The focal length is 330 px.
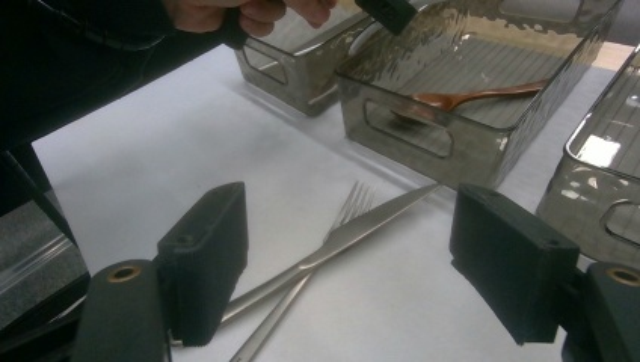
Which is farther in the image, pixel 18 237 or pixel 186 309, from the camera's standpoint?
pixel 18 237

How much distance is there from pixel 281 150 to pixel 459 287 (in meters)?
0.212

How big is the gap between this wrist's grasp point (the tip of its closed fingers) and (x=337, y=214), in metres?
0.168

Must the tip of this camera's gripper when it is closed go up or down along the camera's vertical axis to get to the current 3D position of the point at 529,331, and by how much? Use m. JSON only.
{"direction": "down", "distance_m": 0.025}

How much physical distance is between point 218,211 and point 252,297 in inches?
6.83

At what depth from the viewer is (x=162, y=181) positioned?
0.345m

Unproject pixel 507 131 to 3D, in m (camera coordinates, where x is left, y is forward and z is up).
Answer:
(-0.121, 0.208, 0.032)

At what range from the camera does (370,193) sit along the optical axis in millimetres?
288

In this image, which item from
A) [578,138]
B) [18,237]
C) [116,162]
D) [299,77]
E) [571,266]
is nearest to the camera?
[571,266]

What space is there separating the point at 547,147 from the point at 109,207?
42.3 cm

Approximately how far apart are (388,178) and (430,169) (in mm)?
38

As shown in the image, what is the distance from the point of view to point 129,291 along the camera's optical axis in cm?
6.0

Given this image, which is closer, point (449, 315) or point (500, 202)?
point (500, 202)

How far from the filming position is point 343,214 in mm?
277

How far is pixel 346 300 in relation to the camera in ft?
0.752

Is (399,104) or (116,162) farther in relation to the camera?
(116,162)

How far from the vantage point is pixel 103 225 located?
12.54 inches

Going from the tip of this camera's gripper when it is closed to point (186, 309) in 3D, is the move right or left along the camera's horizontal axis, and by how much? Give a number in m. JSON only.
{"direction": "left", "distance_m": 0.037}

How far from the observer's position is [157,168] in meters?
0.361

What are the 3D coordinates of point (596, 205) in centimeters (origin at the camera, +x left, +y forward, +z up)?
(-16.2, 18.9, -1.4)

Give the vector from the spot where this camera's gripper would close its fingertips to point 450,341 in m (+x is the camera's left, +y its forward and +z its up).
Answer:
(-0.072, 0.089, -0.090)

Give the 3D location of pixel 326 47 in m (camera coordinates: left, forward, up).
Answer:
(-0.008, 0.331, 0.137)

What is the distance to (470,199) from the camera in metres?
0.091

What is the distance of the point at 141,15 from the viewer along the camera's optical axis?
9.43 inches

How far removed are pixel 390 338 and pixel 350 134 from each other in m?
0.191

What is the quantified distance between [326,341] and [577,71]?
12.54 inches

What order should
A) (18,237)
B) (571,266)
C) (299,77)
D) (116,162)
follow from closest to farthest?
(571,266), (299,77), (116,162), (18,237)
